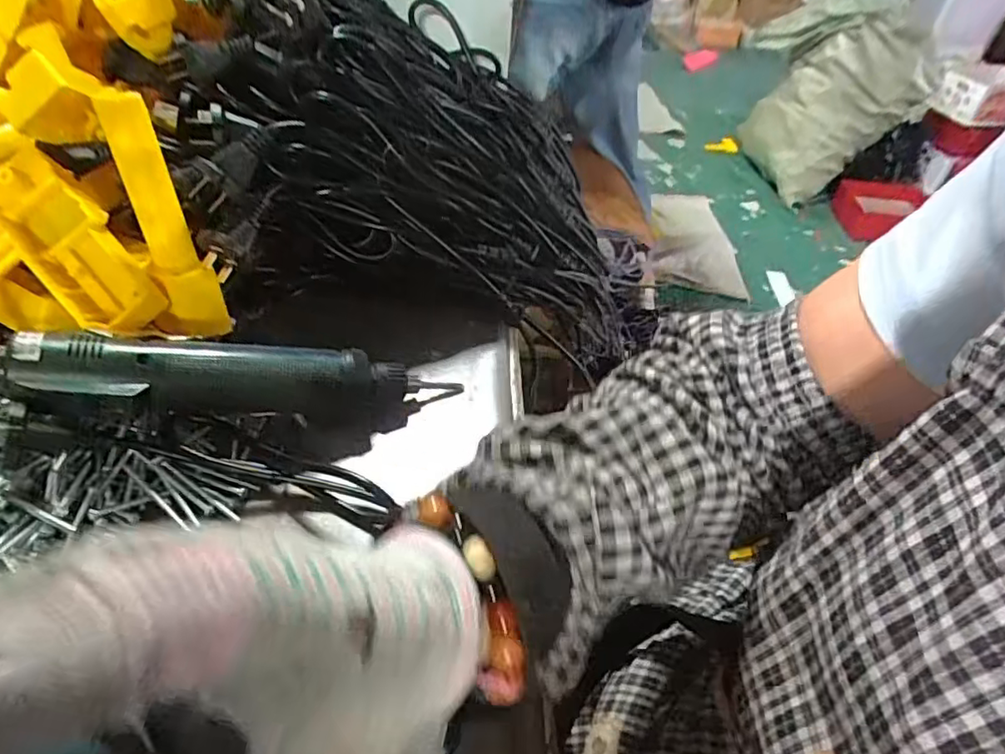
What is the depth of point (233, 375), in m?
0.352
